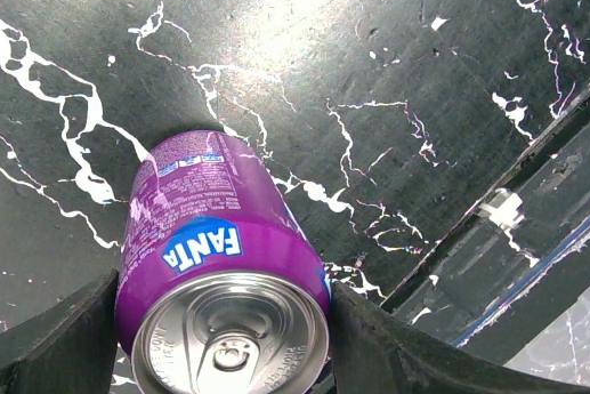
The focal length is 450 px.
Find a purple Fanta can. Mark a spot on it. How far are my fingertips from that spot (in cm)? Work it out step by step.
Where the fingertips would meet: pixel (223, 289), depth ≈ 14.9 cm
Purple Fanta can: pixel (223, 297), depth ≈ 11.4 cm
Forward = object depth − fingertip depth = 11.4 − 14.9 = -3.5 cm
Right of the fingertips ≈ 0.0 cm
Down from the fingertips ≈ -0.2 cm
Distance = √(forward² + right² + down²) = √((-3.5)² + 0.0² + (-0.2)²) = 3.5 cm
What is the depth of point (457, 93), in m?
0.226
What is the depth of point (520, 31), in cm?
21.8
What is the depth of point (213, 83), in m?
0.200
